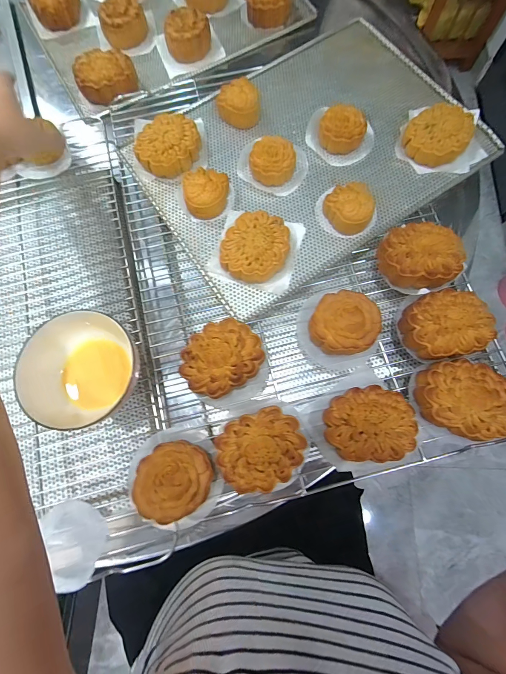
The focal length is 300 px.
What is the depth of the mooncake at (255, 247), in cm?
37.1
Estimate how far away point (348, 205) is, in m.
0.362
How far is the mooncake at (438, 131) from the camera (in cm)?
40.2
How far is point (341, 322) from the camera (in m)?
0.322
